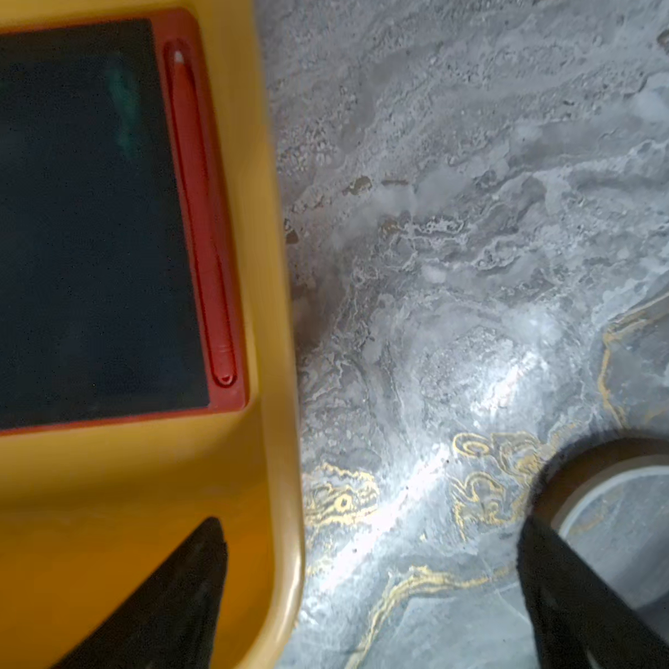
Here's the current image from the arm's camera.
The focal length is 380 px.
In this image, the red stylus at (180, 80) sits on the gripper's left.
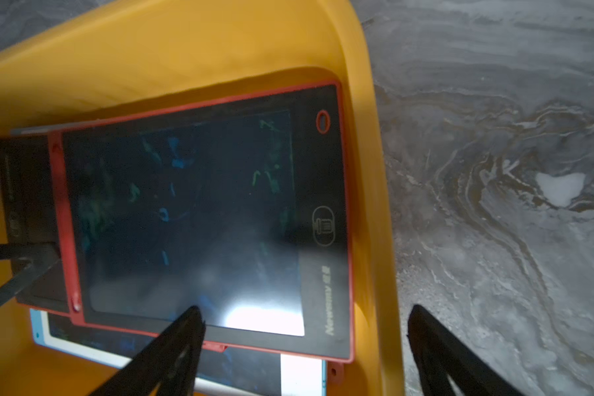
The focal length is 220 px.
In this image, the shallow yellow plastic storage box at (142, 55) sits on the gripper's left.
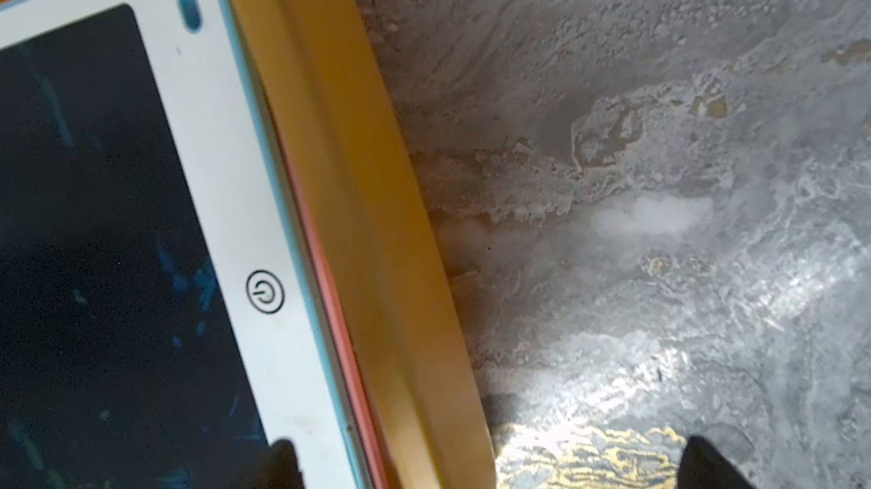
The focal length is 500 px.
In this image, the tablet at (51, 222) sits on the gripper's left.
